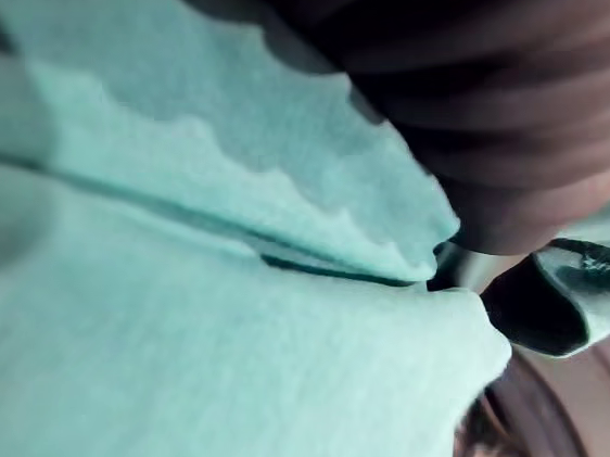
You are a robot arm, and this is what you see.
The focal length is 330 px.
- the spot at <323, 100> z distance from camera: 68 millimetres.
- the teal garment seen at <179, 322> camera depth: 57 millimetres.
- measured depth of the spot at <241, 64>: 62 millimetres.
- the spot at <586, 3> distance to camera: 43 millimetres.
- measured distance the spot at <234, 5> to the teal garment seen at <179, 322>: 55 millimetres.
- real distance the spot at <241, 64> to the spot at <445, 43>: 36 millimetres.
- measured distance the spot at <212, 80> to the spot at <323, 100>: 22 millimetres.
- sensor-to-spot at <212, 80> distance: 62 millimetres.
